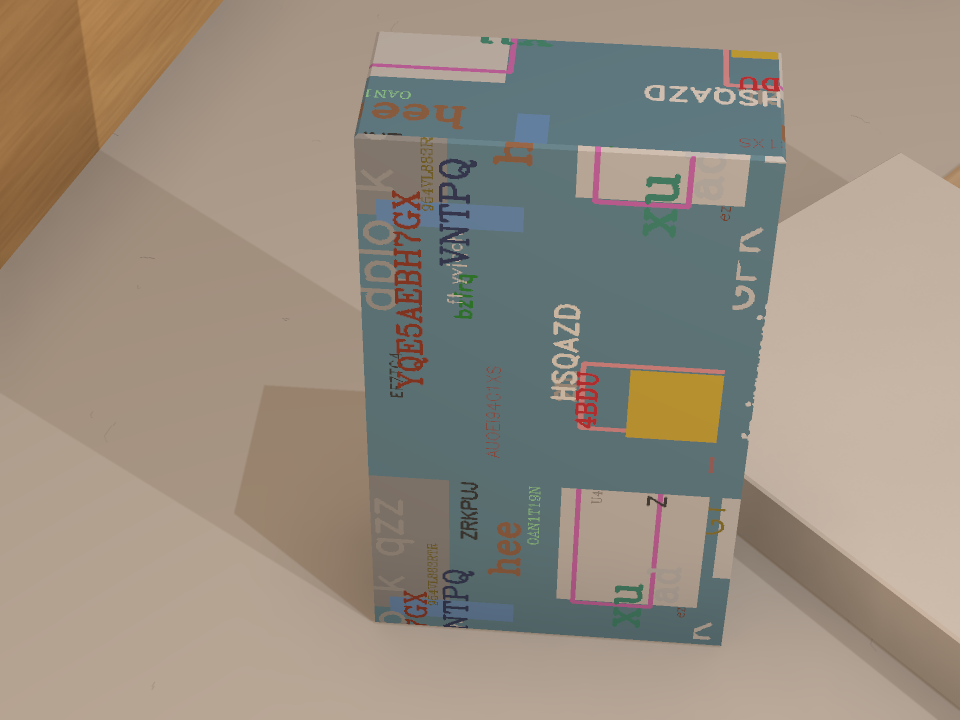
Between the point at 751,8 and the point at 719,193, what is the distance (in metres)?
0.347

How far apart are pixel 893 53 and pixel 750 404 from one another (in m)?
0.307

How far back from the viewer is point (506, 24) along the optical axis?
2.499 feet

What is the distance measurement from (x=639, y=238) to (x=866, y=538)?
0.134m

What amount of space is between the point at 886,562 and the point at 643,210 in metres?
0.142

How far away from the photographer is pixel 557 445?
49.7cm

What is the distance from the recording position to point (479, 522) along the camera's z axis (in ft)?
1.699

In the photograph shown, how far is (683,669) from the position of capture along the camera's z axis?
0.538 meters

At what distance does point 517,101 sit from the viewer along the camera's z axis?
1.471 feet

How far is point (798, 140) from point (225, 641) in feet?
0.941

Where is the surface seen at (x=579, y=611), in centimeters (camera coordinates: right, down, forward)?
(2.6, 6.6, 53.8)

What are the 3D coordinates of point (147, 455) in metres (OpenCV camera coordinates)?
(-0.097, 0.028, 0.595)

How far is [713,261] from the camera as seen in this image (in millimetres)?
454

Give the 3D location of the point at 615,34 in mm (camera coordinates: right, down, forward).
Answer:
(50, -121, 757)

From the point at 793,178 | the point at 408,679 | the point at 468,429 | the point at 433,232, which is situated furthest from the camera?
the point at 793,178

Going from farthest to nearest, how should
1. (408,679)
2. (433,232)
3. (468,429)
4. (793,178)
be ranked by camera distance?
(793,178)
(408,679)
(468,429)
(433,232)

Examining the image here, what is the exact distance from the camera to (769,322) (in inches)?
23.77

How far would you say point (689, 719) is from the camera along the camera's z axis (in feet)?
1.725

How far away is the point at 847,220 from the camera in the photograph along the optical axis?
0.639 meters

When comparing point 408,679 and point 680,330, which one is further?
point 408,679

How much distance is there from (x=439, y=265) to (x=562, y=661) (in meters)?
0.131

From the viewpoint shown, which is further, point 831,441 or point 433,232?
point 831,441

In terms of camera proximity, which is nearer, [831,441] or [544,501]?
[544,501]
